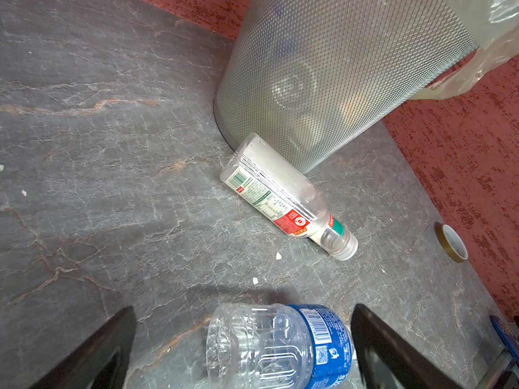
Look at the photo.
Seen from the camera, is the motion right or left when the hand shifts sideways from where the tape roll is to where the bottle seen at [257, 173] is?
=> left
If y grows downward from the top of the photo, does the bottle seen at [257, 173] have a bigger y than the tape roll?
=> no
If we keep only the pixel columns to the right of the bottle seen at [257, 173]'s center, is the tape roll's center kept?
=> yes
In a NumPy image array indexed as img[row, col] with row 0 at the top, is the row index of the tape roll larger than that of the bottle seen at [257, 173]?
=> yes
